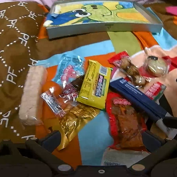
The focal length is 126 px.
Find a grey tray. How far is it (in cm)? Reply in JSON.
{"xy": [105, 29], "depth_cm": 30.2}
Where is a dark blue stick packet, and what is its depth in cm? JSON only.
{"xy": [139, 98], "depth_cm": 22.9}
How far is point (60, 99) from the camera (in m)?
0.215
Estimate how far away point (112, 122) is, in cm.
20.0
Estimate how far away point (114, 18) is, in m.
0.356
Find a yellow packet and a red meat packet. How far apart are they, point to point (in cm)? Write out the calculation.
Yellow packet: pixel (95, 84), depth ≈ 23.3 cm
Red meat packet: pixel (125, 121), depth ≈ 19.7 cm
Offset in the image plane ≈ 8.0 cm
Depth offset = 23.3 − 19.7 = 3.6 cm
Total distance = √(offset in the image plane² + depth offset²) = √(8.0² + 3.6²) = 8.8 cm
